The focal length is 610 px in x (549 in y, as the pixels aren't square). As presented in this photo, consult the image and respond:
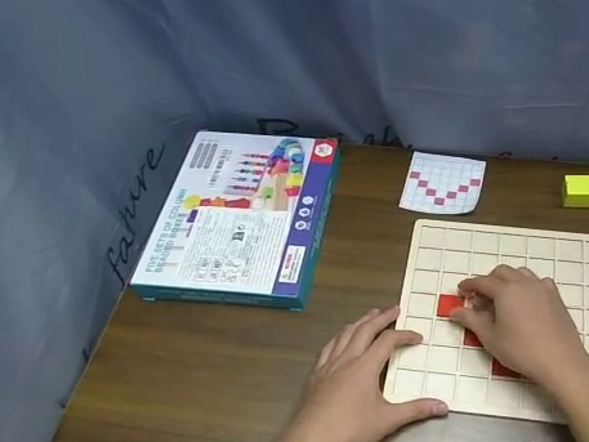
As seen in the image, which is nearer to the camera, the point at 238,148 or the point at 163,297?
the point at 163,297

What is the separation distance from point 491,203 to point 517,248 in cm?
7.3

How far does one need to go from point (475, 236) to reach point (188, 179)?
1.066ft

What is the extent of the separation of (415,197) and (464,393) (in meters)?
0.251

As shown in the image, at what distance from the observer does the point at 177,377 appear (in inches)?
23.88

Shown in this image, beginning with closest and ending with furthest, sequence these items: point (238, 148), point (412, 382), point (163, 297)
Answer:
point (412, 382) < point (163, 297) < point (238, 148)

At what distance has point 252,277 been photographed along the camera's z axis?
0.620 m

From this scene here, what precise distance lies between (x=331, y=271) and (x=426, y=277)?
0.104m

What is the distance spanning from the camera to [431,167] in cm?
70.9

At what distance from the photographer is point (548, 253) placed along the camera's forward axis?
60.2 centimetres

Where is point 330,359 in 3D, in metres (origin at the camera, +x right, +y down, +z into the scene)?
(0.033, 0.140, 0.559)

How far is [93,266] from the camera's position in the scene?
25.66 inches

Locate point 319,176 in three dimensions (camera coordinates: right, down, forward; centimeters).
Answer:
(2.8, -5.5, 68.8)

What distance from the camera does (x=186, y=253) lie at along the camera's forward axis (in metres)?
0.654

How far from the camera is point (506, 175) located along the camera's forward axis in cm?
68.1

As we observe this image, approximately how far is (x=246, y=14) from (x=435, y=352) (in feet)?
1.312

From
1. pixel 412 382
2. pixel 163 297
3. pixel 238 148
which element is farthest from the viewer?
pixel 238 148

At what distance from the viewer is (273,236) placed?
0.647 metres

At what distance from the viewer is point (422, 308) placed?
0.594m

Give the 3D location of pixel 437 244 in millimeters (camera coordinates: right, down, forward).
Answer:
(152, 28, 636)

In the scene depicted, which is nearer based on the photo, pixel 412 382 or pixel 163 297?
pixel 412 382

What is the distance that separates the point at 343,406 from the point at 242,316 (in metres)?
0.170
